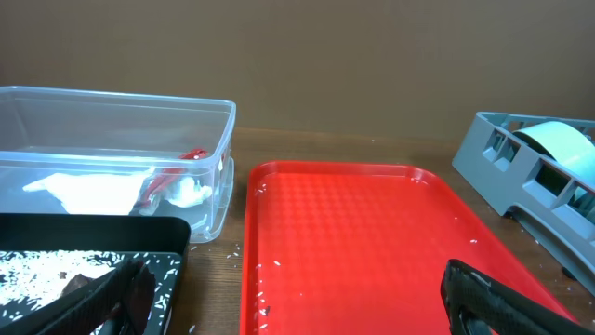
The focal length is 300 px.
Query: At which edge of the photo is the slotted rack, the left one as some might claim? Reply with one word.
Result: Right
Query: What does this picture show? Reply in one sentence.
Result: A robot gripper's view of a tabletop with a clear plastic bin holding some items, a speckled dark tray, a large empty shallow tray and a slotted rack.
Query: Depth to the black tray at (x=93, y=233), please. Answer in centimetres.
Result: 29.3
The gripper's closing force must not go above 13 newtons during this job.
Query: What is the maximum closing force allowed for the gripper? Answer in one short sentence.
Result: The maximum closing force is 13 newtons.
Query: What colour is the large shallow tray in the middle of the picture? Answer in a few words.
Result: Bright orange-red
